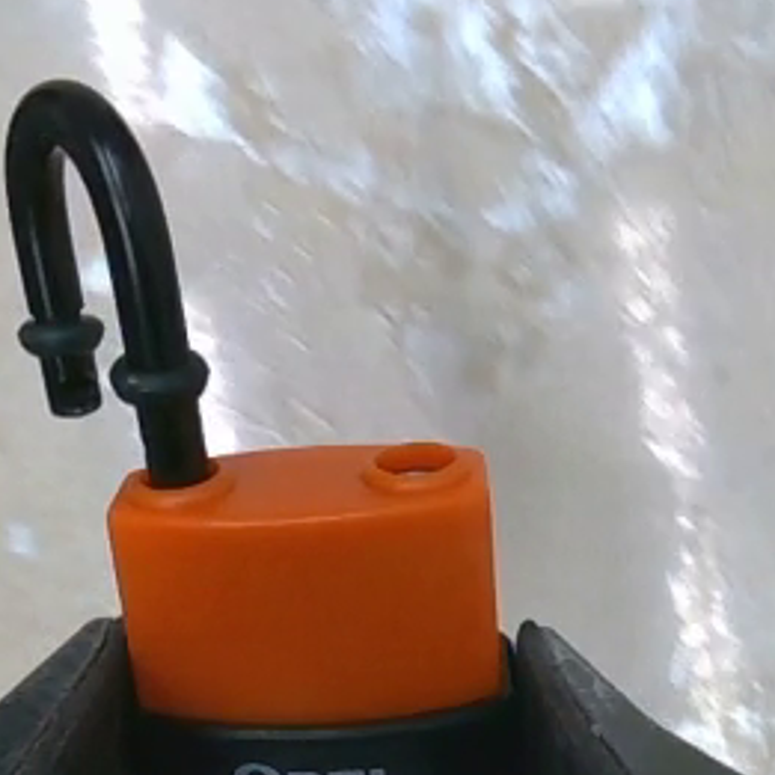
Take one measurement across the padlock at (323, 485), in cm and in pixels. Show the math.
True size ≈ 4.0 cm
Edge pixels: (111, 542), (467, 448)
Apparent size = √((467 - 111)² + (542 - 448)²) = 368 px
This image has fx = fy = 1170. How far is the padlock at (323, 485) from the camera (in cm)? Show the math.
Distance from the camera = focal length × true size / apparent size = 1170 × 4.0 / 368 = 12.7 cm
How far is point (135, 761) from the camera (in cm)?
13.2
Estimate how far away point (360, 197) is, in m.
0.272
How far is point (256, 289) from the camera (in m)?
0.278
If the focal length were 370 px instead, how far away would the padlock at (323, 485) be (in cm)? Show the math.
Distance from the camera = focal length × true size / apparent size = 370 × 4.0 / 368 = 4.0 cm
